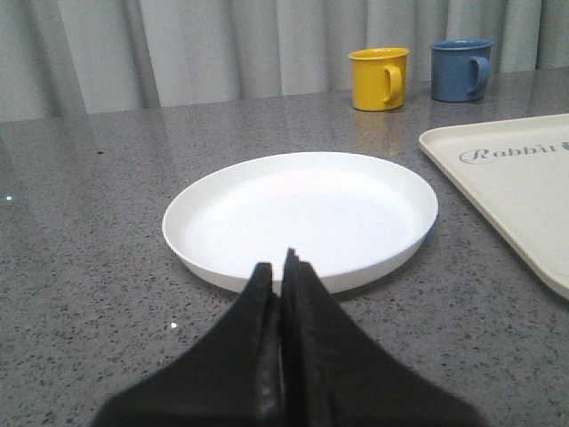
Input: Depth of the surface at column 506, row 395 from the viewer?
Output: Approx. 17.2 centimetres.
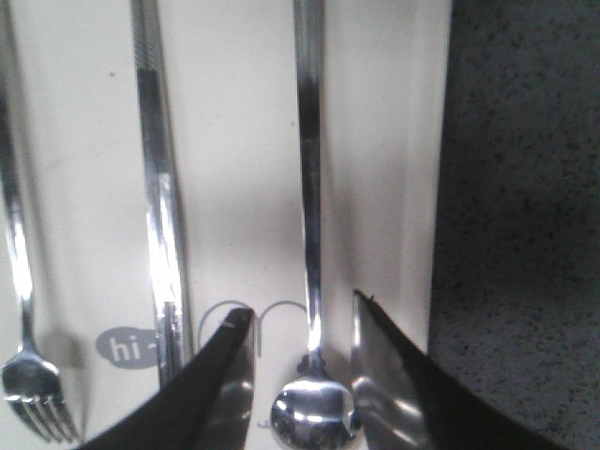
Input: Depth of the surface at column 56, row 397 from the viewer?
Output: Approx. 17.6 centimetres.
